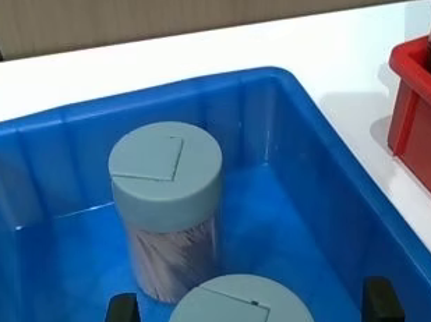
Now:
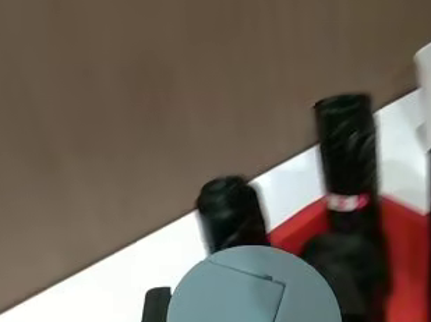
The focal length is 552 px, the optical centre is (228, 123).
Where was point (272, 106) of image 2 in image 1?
out of view
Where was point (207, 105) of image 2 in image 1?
out of view
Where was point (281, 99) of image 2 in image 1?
out of view
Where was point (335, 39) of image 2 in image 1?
out of view
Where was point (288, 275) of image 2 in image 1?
moved
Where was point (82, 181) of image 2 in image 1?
out of view
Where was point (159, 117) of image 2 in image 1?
out of view
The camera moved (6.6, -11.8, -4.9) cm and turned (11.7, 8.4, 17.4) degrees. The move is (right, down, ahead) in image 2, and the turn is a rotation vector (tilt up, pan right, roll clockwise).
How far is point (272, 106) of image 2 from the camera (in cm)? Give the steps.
In image 1: out of view, so can't triangulate
Depth by eye ≈ 61.1 cm
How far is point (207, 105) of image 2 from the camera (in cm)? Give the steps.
In image 1: out of view, so can't triangulate
Depth by eye ≈ 56.2 cm
